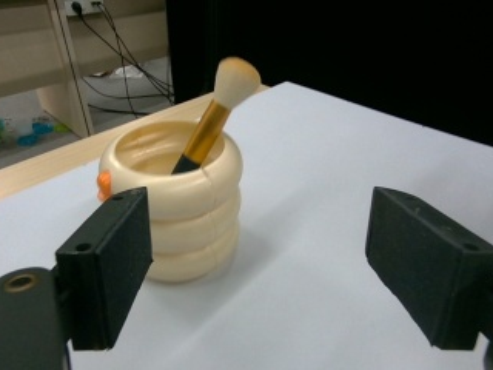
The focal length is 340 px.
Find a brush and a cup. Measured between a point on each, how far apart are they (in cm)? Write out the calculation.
Brush: at (238, 76), depth ≈ 21.4 cm
Cup: at (194, 196), depth ≈ 21.2 cm
Difference in the image plane ≈ 8.1 cm
Depth difference = 21.4 - 21.2 = 0.2 cm
Distance = sqrt(difference in the image plane^2 + depth difference^2) = sqrt(8.1^2 + 0.2^2) = 8.1 cm
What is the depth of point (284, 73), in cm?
119.6
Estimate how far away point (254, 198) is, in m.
0.353
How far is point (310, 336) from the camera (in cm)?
23.2
